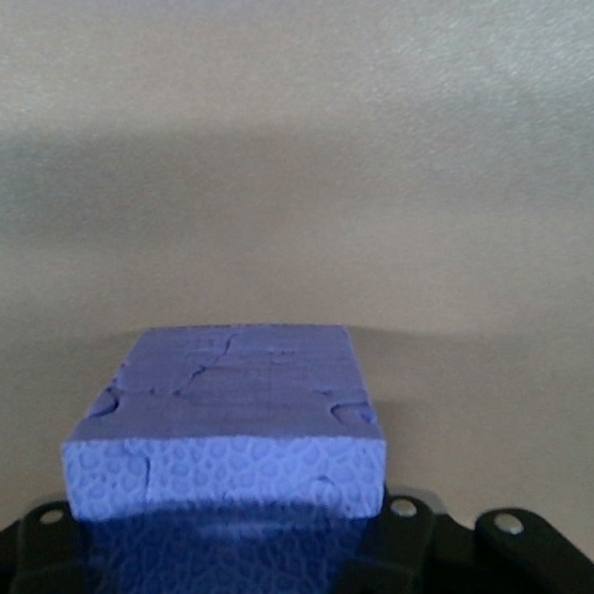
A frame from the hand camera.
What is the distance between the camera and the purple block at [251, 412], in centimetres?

11.8 cm from the camera.

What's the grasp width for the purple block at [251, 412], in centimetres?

I'd say 6.1 cm.

